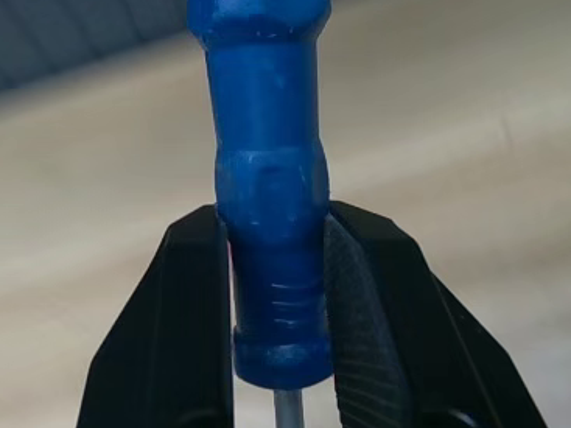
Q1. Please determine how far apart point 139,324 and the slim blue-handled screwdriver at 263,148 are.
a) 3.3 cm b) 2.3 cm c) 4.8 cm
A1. a

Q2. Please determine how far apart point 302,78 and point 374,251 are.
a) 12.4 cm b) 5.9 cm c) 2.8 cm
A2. c

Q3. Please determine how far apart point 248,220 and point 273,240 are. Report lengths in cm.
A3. 0.5 cm

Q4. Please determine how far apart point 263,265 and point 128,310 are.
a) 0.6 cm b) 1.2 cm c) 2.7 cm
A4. c

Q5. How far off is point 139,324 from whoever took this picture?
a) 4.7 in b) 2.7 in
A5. b

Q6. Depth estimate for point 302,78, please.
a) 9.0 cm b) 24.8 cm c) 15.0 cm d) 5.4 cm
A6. a

